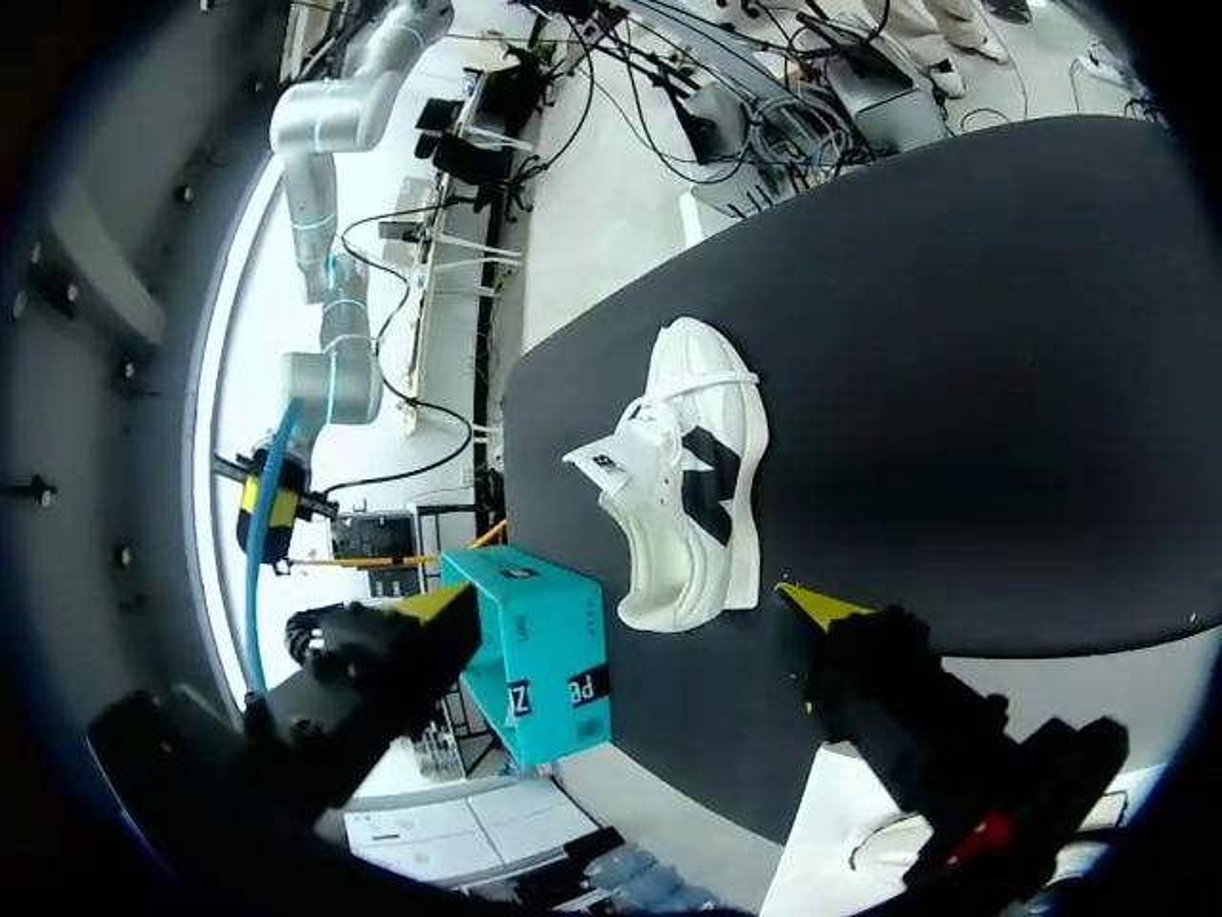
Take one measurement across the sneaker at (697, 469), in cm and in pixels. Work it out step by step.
Real size ≈ 15.3 cm
Endpoints: (600, 504), (766, 445)
Size in the image = √((766 − 600)² + (504 − 445)²) = 176 px
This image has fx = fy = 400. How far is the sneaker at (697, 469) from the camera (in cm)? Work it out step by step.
Distance = focal length × real size / size in the image = 400 × 15.3 / 176 = 34.8 cm
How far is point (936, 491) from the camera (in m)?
0.218
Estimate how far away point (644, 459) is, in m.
0.309
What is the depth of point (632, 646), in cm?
49.7
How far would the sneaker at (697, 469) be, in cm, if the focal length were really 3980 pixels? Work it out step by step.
Distance = focal length × real size / size in the image = 3980 × 15.3 / 176 = 346.0 cm
